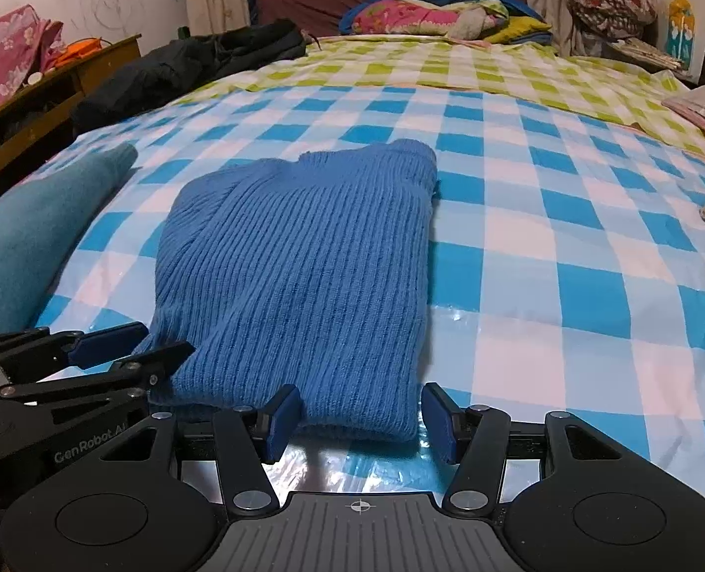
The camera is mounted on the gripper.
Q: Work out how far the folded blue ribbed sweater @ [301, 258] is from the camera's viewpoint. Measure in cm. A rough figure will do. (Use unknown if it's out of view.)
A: around 20 centimetres
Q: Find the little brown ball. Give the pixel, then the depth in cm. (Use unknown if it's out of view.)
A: unknown
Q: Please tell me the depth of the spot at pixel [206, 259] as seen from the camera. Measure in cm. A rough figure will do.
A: around 21 centimetres
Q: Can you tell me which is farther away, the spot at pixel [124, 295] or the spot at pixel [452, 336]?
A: the spot at pixel [124, 295]
